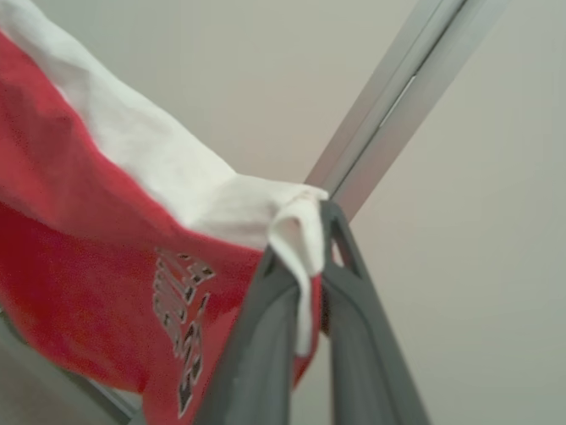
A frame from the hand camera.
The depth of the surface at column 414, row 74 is 39cm.
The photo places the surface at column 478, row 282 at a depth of 39cm.
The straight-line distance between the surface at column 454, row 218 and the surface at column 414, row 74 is 15cm.
